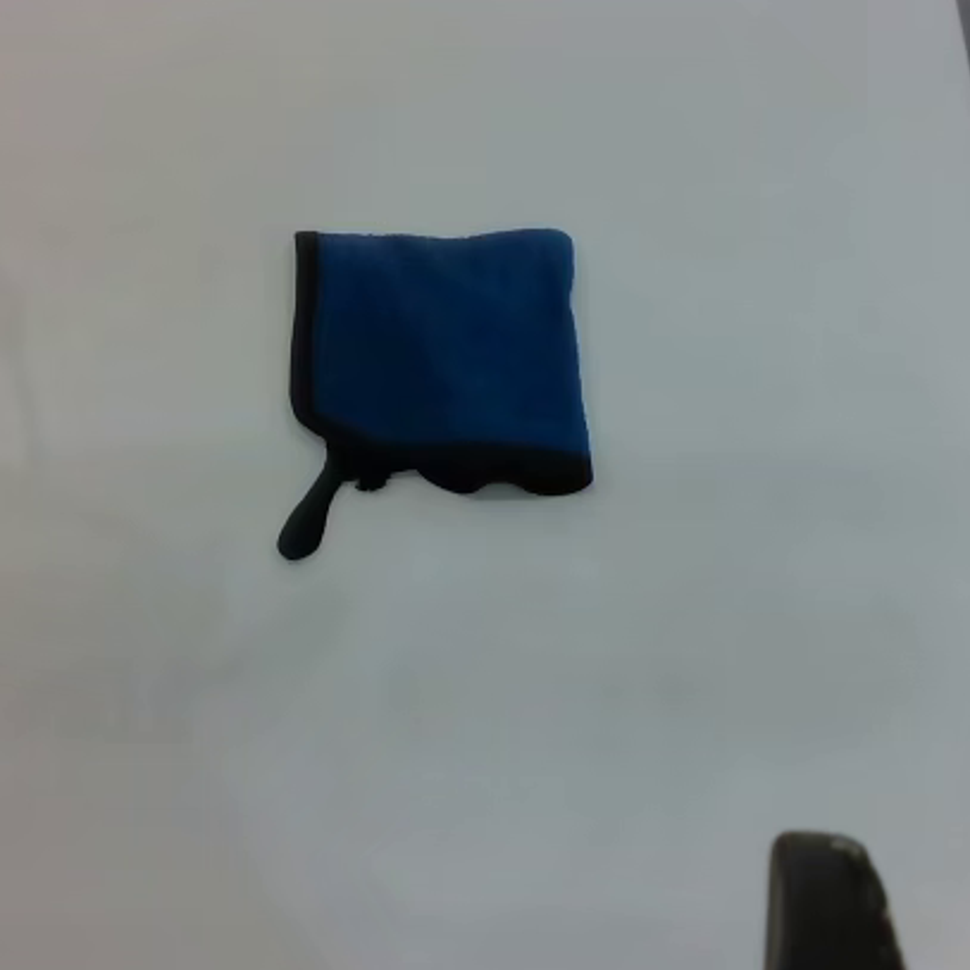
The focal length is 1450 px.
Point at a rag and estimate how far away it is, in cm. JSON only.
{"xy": [437, 356], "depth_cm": 56.3}
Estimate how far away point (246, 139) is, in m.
0.624
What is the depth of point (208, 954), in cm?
45.9
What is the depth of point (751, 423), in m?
0.561
